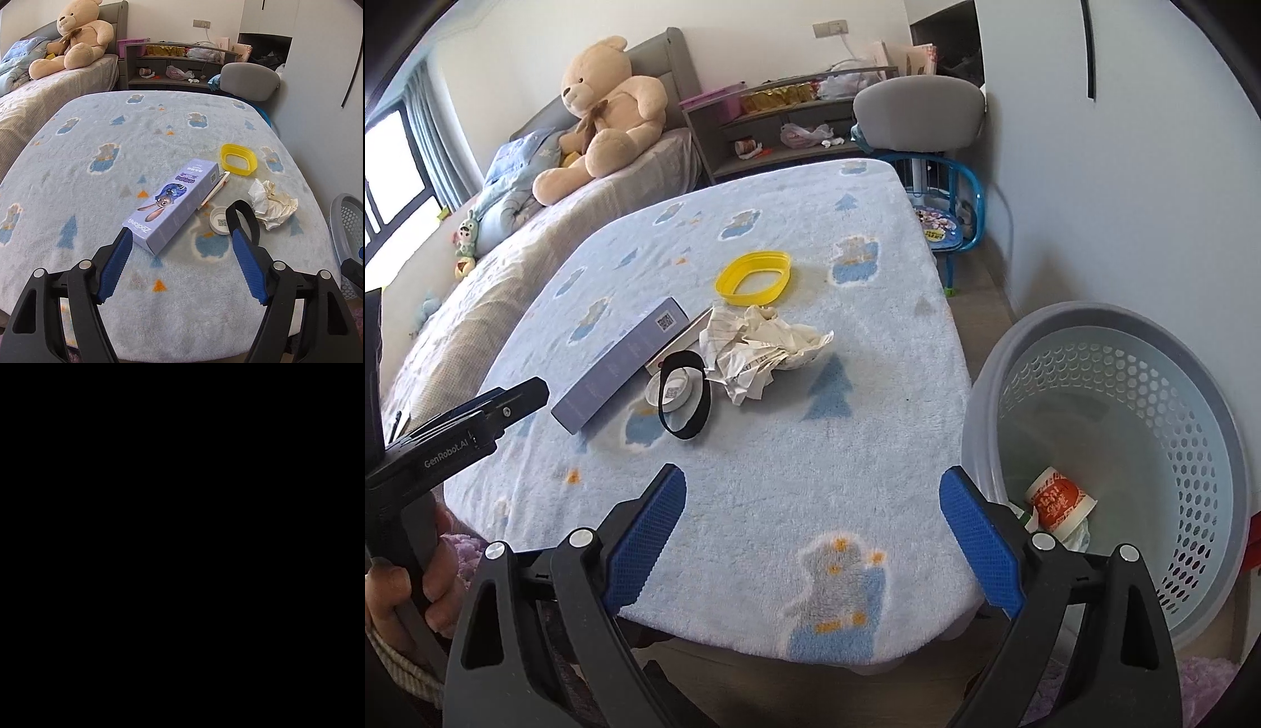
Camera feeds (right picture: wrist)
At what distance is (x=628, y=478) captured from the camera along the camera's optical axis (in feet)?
0.728

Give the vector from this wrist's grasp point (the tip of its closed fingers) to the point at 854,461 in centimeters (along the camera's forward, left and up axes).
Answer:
(7.0, -2.3, -1.5)

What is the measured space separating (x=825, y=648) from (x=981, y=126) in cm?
112.1

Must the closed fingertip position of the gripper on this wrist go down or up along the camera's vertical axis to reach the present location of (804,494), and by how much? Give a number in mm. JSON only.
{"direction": "down", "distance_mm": 33}

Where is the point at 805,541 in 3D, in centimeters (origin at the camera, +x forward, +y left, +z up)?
(17.5, 0.4, -9.2)

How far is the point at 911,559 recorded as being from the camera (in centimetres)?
15.7

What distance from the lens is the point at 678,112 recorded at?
4.021 feet

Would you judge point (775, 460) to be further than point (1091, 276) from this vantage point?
No

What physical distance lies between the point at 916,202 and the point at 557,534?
115.6 cm

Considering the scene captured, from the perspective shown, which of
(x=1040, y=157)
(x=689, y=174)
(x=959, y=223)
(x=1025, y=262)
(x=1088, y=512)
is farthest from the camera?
(x=689, y=174)

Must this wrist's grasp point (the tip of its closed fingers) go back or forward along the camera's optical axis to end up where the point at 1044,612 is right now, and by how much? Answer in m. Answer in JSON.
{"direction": "back", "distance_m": 0.084}

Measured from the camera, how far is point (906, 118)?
67.2cm

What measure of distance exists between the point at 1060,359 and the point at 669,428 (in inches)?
12.58

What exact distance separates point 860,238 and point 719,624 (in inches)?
14.32

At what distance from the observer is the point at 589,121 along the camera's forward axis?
101.6 cm

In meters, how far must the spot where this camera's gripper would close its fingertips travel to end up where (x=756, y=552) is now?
0.086

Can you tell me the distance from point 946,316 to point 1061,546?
0.720 ft

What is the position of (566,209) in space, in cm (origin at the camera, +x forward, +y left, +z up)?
(75.6, 75.3, 50.5)

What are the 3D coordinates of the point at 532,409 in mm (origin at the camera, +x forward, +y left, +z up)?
(151, 164, -20)

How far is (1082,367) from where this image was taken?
237 millimetres

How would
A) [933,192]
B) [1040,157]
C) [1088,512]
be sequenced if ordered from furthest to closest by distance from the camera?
[933,192]
[1040,157]
[1088,512]

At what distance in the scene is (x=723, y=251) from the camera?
1.306 feet

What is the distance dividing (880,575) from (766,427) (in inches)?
4.70

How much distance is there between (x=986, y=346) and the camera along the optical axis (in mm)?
784

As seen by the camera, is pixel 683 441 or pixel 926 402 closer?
pixel 926 402

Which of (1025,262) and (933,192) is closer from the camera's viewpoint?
(1025,262)

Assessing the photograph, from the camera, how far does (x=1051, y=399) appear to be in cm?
26.9
